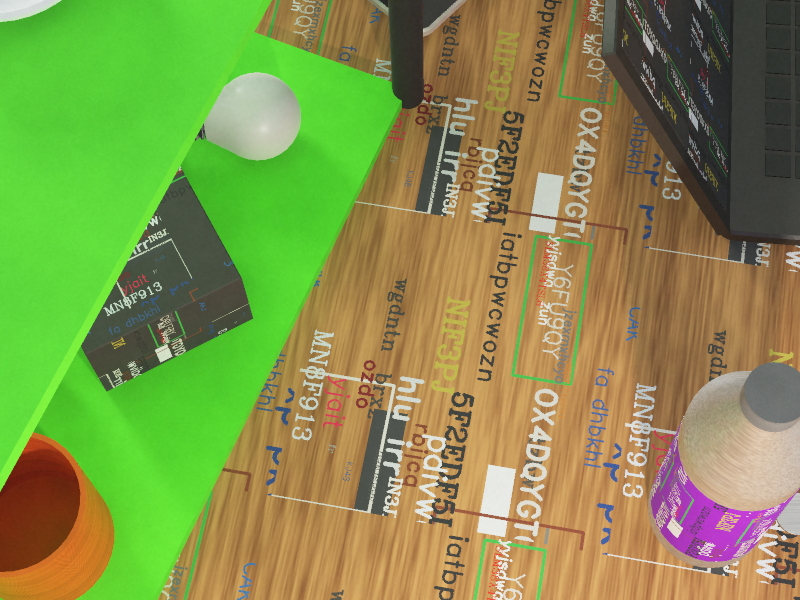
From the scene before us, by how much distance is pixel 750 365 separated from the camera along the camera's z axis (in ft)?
3.030

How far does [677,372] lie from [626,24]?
0.232 meters

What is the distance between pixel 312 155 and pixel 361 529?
9.67 inches

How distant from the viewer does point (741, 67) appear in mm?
993

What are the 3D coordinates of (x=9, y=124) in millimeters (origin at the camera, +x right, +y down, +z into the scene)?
(-166, -75, 647)

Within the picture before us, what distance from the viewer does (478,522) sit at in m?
0.888

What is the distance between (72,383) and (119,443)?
0.049 m

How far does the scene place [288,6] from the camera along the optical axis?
103.4 cm

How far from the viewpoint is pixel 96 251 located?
622mm

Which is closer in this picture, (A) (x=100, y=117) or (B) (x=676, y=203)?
(A) (x=100, y=117)

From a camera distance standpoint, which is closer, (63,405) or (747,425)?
(747,425)

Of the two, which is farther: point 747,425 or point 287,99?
point 287,99

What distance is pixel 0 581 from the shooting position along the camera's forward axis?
80.1 cm

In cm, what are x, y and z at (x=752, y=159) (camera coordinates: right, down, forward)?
(22.3, -8.9, 96.6)

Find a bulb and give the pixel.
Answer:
(254, 117)

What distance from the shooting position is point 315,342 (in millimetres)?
936

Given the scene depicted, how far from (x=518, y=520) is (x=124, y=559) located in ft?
0.749

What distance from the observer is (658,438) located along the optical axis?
90.6 cm
